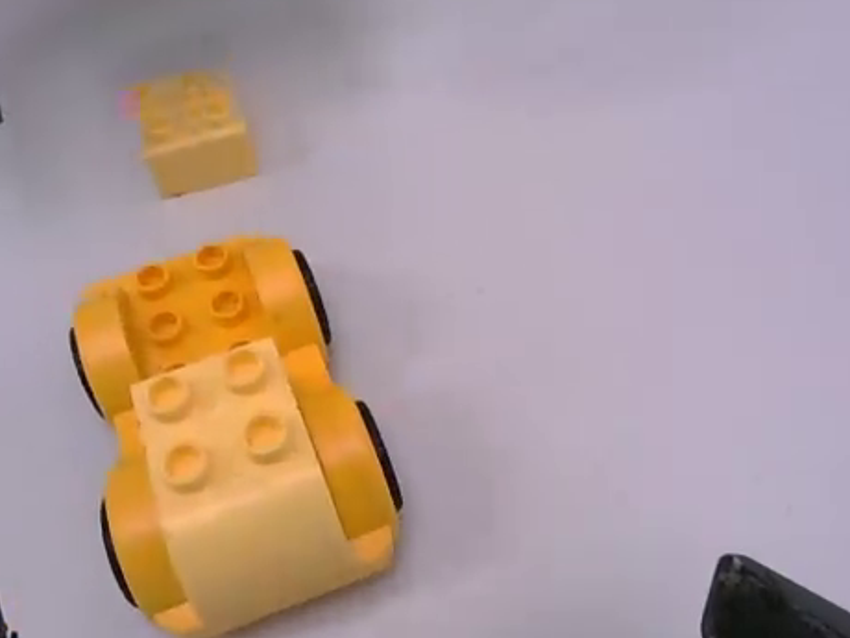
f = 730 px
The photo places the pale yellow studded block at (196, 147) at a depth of 22.1 cm.
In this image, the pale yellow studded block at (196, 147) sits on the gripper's left.
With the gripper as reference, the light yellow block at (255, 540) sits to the left.
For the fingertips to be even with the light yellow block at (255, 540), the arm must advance 3.5 cm.
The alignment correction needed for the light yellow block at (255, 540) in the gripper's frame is 1.8 cm to the left and 2.1 cm down.
